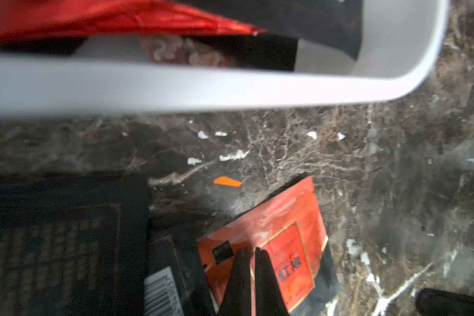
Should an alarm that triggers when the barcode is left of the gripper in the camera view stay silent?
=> no
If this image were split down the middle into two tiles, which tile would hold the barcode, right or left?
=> left
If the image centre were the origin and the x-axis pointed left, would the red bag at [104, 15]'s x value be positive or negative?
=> positive
